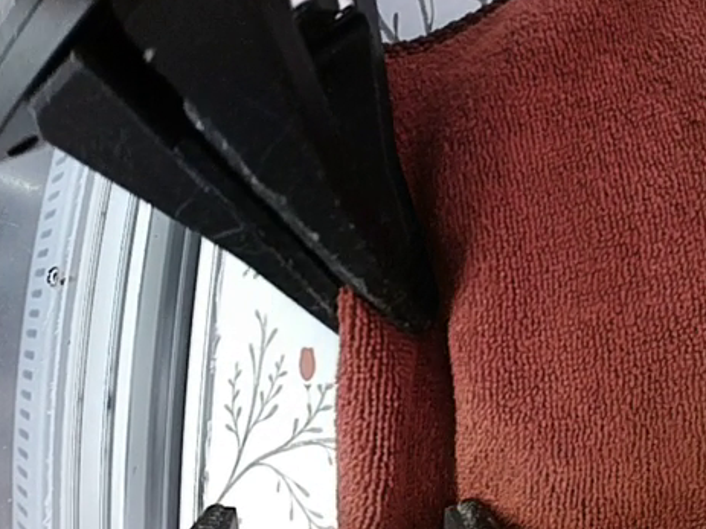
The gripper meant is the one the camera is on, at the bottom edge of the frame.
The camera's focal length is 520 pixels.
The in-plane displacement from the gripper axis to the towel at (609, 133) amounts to 2.0 in to the right and 2.8 in up.
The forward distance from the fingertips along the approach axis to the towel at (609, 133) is 1.0 in.
